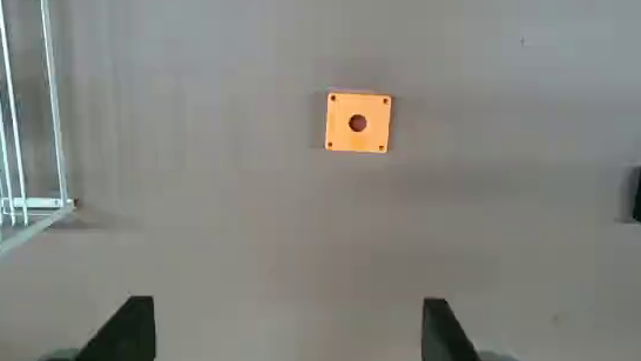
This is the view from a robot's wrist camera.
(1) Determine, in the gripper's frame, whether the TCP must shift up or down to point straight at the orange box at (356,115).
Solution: It's up.
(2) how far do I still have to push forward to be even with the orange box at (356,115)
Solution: 42.1 cm more.
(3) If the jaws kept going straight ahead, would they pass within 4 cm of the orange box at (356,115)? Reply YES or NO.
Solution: NO
